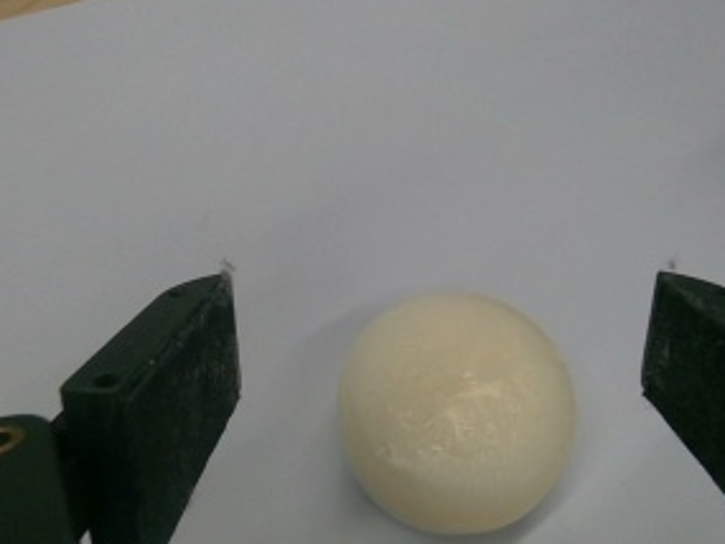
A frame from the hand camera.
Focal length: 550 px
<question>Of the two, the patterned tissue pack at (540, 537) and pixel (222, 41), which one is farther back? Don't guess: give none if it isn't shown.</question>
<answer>none</answer>
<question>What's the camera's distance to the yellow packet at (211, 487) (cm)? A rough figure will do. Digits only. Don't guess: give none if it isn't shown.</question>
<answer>none</answer>
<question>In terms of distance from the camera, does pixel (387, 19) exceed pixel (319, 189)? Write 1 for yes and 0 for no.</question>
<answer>1</answer>
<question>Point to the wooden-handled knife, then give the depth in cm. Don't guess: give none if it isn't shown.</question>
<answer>none</answer>
